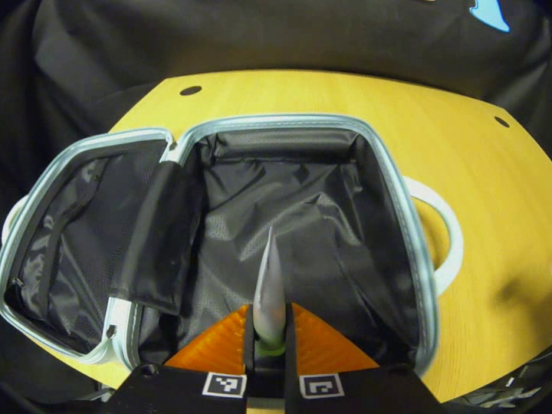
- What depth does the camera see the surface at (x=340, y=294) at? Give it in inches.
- 8.4 inches.
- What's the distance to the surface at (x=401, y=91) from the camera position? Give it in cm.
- 49.1 centimeters.
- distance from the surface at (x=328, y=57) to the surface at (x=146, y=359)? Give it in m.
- 0.708 meters.
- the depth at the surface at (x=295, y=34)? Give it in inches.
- 17.5 inches.
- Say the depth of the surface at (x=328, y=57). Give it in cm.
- 49.8 centimeters.
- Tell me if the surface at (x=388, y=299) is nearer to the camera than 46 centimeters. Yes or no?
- Yes.
